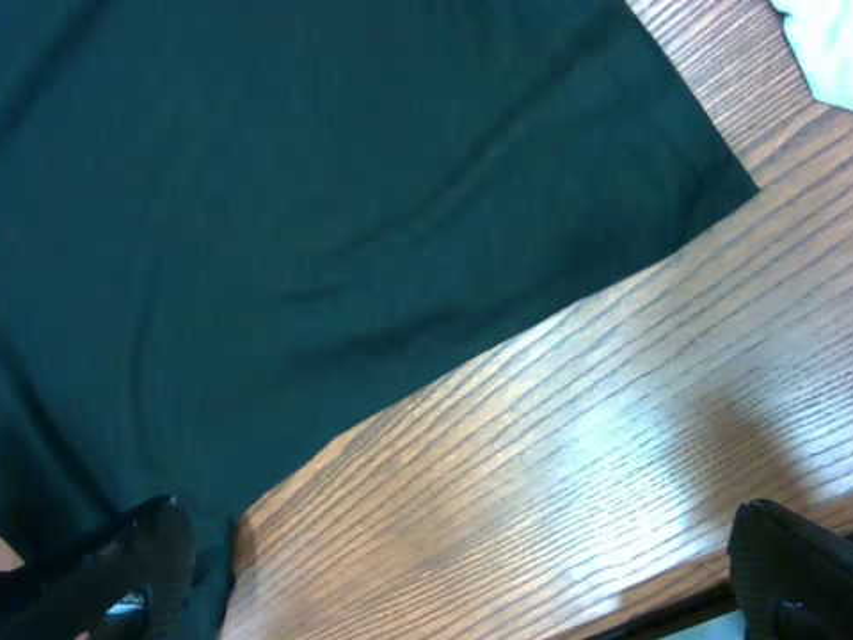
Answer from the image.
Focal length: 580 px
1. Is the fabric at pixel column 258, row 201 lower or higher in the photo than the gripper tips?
Higher
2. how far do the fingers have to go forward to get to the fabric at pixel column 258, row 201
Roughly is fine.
271 mm
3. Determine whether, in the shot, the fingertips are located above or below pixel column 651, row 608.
Above
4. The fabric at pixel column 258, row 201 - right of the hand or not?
No
